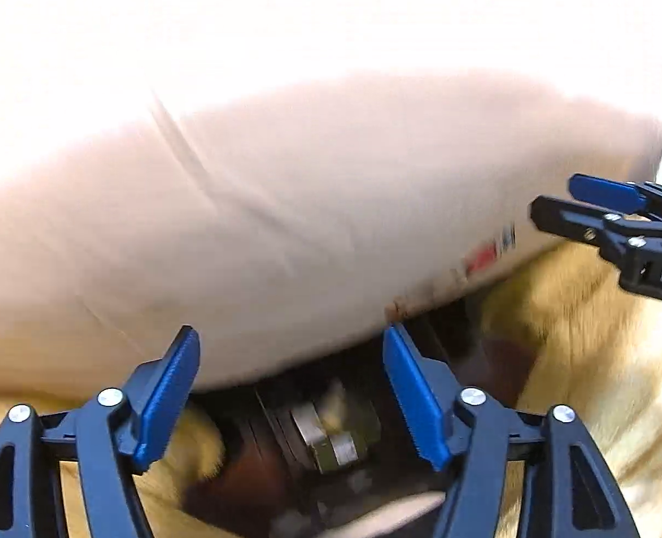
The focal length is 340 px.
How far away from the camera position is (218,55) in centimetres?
9.9

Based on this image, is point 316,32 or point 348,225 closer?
point 316,32

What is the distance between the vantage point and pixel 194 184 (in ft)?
0.342

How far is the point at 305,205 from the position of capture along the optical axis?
0.129 metres

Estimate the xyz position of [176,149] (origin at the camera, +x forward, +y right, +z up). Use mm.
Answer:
(97, -50, 39)

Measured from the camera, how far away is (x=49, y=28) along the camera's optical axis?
0.314ft

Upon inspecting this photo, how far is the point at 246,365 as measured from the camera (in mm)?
229

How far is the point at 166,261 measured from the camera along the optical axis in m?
0.117

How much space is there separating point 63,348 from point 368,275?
6.72 inches

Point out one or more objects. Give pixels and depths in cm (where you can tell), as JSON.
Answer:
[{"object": "pale table", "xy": [238, 198], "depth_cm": 11.4}, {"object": "yellow trash bag", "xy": [583, 330]}]

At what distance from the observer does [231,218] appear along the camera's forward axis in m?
0.118

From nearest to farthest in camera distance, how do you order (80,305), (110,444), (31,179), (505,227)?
1. (110,444)
2. (31,179)
3. (80,305)
4. (505,227)

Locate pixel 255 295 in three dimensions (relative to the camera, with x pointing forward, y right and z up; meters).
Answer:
(0.160, -0.036, -0.013)

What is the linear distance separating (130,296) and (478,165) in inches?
6.89

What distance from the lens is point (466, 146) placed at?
0.146 m

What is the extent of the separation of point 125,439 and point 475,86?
188mm

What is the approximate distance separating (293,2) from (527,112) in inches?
5.48

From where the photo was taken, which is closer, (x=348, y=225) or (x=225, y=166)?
(x=225, y=166)
